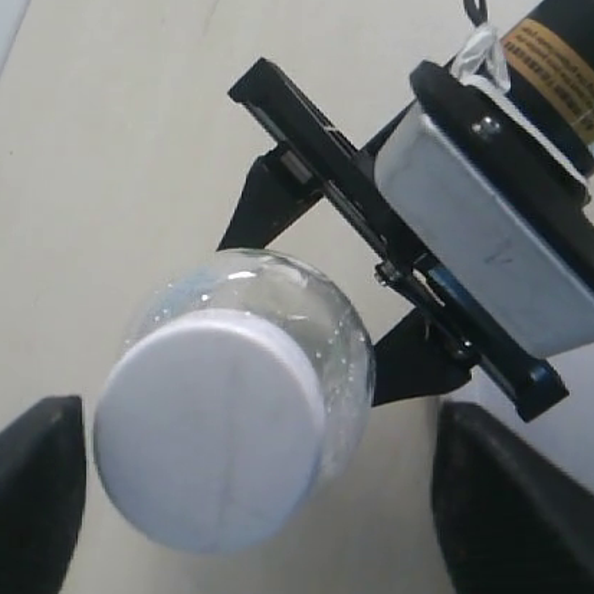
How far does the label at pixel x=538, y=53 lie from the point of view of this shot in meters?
0.223
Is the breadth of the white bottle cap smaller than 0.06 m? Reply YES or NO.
YES
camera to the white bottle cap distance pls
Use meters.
0.110
